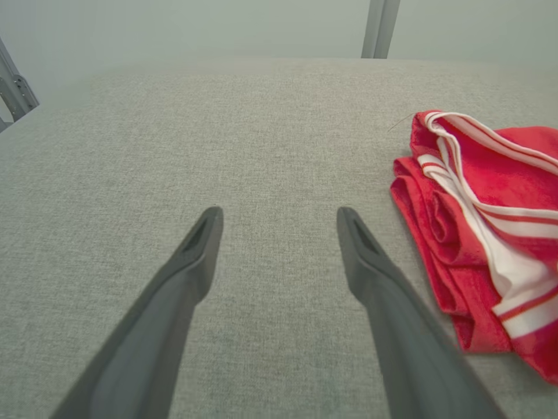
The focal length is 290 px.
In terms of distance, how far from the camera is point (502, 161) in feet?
0.624

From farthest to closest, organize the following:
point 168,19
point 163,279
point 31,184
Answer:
point 168,19, point 31,184, point 163,279

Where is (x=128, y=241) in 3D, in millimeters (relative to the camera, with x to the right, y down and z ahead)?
(-98, 21, 183)

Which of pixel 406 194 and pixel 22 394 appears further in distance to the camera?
pixel 406 194

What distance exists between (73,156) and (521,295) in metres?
0.337

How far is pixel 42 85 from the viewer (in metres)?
0.794

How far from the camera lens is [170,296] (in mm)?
70

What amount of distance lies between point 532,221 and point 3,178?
0.384 m

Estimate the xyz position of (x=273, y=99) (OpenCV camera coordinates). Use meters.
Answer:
(-0.006, -0.121, 0.304)

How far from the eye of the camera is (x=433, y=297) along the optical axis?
0.159 m

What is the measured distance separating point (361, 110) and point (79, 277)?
0.276 meters

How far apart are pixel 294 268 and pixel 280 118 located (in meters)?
0.162

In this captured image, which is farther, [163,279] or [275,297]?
[275,297]

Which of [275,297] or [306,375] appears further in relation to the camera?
[275,297]

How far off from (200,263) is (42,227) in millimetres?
181

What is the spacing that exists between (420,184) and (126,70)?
43.3 cm

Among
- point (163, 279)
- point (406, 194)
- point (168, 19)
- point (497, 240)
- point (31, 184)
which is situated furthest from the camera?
point (168, 19)

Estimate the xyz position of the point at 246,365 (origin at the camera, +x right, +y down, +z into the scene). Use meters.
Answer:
(-0.016, 0.079, 0.143)

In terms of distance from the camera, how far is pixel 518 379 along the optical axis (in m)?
0.140

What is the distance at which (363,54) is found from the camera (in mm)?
715

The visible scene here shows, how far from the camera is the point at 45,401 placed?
13.2cm

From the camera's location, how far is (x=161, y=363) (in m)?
0.063

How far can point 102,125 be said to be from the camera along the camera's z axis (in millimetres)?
278
